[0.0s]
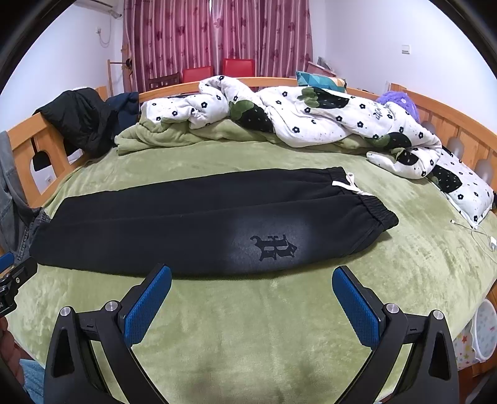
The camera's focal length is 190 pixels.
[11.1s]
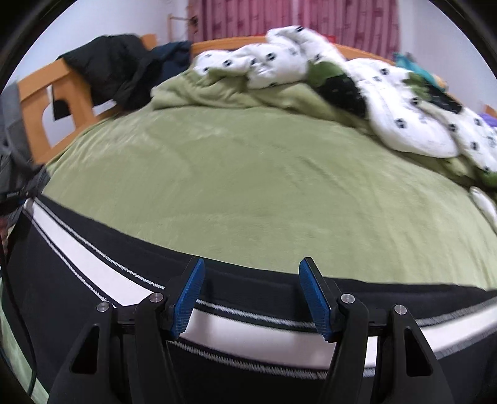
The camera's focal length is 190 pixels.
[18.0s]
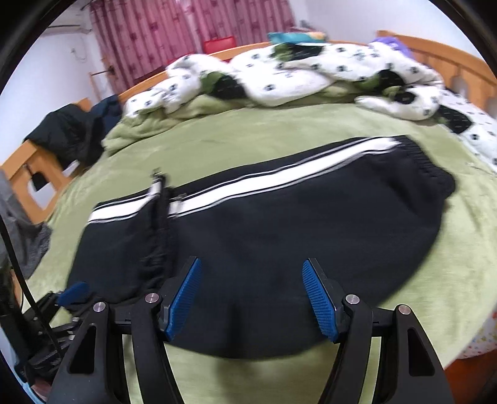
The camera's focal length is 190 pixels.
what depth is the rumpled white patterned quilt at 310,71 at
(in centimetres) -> 50.7 centimetres
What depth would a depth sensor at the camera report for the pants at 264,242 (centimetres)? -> 22.7 centimetres
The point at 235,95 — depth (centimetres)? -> 60.6 centimetres
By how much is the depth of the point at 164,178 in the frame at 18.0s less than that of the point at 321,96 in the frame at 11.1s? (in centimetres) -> 12.4 centimetres
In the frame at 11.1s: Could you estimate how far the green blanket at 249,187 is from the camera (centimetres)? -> 26.2 centimetres
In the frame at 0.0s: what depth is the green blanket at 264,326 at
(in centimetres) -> 22.9 centimetres
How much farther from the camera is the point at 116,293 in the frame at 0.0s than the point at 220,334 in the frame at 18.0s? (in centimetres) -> 8.4 centimetres
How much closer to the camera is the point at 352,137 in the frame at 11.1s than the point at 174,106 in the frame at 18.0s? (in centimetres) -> 24.8 centimetres
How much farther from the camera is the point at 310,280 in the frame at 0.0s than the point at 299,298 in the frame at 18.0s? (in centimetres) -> 11.3 centimetres
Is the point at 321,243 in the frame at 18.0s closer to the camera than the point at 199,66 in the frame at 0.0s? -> yes
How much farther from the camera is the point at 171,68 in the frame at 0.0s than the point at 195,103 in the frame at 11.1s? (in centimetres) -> 112.8 centimetres
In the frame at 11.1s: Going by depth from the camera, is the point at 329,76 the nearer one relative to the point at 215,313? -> no
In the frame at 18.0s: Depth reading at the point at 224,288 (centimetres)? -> 19.9 centimetres
